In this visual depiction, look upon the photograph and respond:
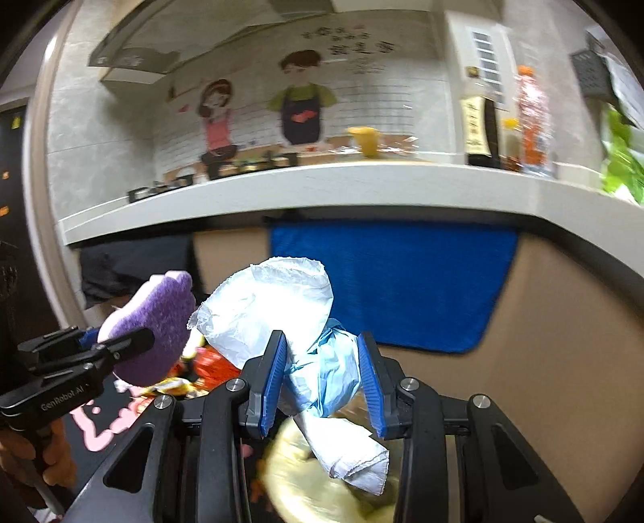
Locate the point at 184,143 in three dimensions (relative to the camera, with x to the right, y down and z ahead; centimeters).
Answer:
(-63.8, -61.1, 92.0)

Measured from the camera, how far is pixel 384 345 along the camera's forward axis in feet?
1.317

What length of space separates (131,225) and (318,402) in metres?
0.540

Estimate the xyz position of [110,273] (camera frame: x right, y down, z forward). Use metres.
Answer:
(-0.584, 0.000, 0.506)

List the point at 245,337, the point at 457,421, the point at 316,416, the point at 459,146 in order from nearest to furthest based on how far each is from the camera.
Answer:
the point at 457,421 → the point at 316,416 → the point at 245,337 → the point at 459,146

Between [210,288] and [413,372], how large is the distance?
0.419 meters

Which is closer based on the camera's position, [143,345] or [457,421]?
[457,421]

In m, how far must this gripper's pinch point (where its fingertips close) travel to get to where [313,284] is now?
0.031

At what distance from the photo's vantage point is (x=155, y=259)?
42.1cm

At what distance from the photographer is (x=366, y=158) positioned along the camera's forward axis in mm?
422

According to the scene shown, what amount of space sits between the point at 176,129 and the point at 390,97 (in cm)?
96.5

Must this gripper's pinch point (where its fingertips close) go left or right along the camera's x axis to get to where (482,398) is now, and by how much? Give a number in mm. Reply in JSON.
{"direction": "right", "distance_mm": 54}

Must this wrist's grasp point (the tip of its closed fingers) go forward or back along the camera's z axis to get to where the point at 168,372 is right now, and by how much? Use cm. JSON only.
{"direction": "forward", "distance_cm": 5.3}

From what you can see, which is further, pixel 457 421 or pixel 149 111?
pixel 149 111

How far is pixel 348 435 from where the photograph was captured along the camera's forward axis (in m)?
0.089

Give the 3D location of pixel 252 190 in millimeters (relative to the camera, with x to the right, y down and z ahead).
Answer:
(-95, -115, 323)

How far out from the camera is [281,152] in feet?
2.804

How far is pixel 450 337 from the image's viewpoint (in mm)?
358

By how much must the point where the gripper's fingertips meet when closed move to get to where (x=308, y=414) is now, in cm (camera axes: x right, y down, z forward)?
(-0.7, 2.8, -2.9)

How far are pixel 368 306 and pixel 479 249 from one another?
0.619ft

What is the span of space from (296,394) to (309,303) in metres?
0.047

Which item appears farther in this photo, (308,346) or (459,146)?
(459,146)

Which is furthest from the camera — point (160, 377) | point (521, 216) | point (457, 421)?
point (521, 216)

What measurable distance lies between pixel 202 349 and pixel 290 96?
2.894 ft

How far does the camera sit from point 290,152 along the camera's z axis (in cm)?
84.7

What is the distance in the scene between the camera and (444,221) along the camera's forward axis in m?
0.304

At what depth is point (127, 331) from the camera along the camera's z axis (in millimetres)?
137
